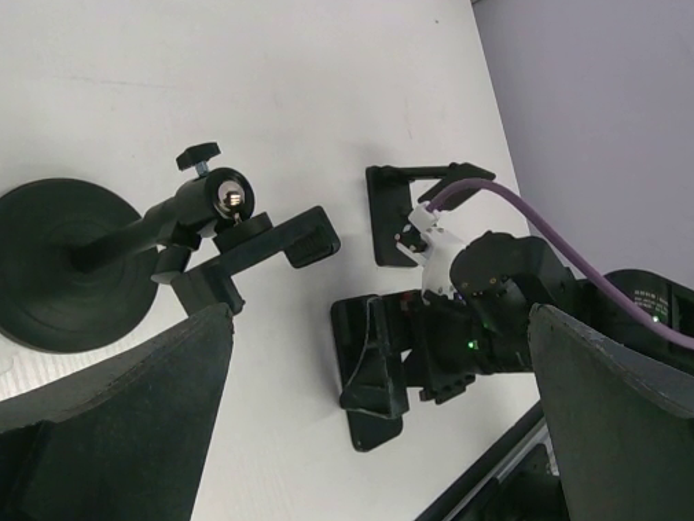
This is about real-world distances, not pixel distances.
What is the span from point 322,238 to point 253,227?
3.5 cm

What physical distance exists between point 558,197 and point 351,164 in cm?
47.6

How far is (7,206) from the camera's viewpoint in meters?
0.327

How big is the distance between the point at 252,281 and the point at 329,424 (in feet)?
0.490

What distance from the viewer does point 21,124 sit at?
35.1cm

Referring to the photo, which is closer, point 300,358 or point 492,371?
point 492,371

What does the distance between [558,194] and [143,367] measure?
899mm

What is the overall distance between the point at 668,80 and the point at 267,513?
2.588ft

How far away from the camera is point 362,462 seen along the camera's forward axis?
512mm

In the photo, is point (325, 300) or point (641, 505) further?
point (325, 300)

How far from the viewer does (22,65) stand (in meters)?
0.358

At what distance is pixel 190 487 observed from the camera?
0.121 metres

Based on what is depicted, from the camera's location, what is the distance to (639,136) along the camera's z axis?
799 millimetres

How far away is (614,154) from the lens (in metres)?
0.826

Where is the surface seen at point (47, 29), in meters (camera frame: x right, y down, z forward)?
(-0.202, -0.156, 0.374)

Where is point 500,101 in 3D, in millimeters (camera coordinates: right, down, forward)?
(273, -283, 935)

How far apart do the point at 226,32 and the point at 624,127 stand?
63.3 centimetres

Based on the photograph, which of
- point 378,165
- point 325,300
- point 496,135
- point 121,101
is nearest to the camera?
point 121,101

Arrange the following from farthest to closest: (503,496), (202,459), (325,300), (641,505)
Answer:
1. (503,496)
2. (325,300)
3. (202,459)
4. (641,505)

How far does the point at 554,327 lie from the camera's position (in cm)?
12.2

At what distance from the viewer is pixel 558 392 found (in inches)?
4.73

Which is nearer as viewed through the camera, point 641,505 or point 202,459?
point 641,505

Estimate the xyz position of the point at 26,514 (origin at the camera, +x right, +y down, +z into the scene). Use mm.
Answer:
(-39, 31, 68)
